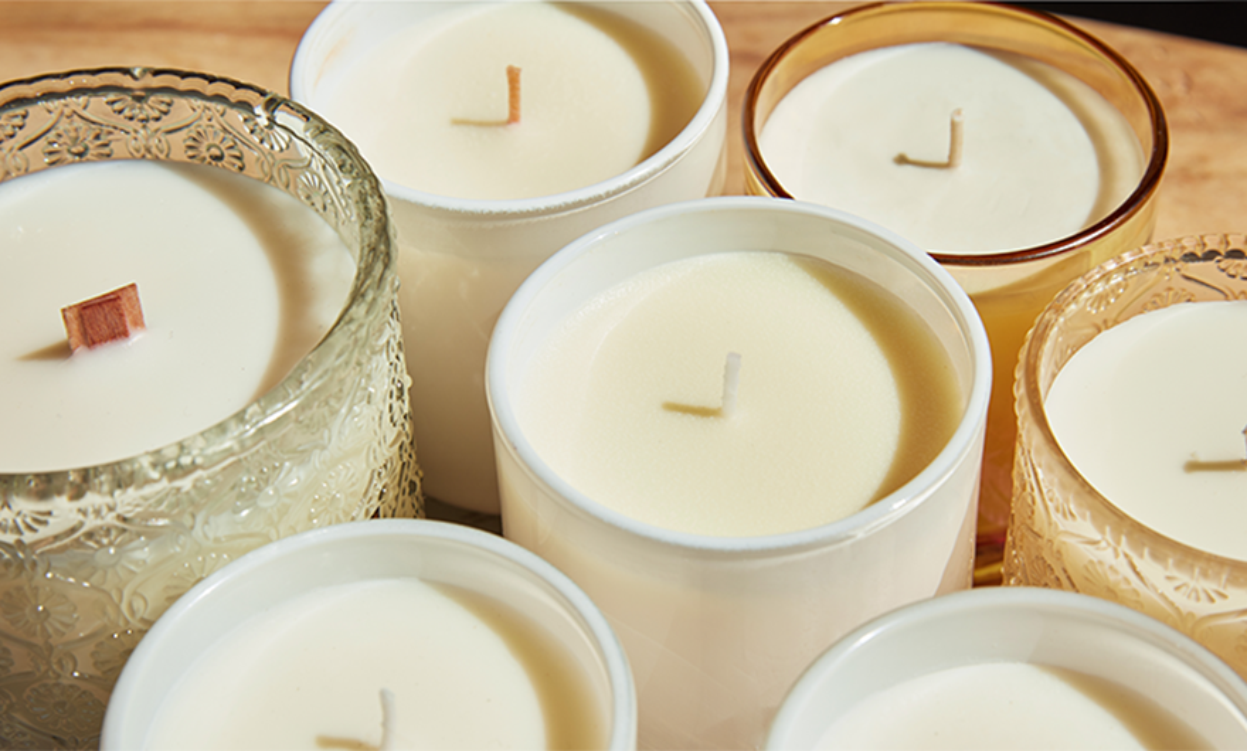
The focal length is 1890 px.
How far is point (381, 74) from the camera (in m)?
0.407
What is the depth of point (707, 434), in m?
0.324
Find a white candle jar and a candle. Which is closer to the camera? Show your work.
White candle jar: at (738, 585), depth ≈ 28.9 cm
Candle: at (685, 432), depth ≈ 32.5 cm
Compare the depths: 28.9 < 32.5
Answer: white candle jar
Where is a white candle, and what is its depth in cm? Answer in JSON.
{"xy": [370, 655], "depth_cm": 30.1}
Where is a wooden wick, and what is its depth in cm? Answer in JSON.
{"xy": [104, 318], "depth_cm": 32.0}
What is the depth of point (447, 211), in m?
0.341
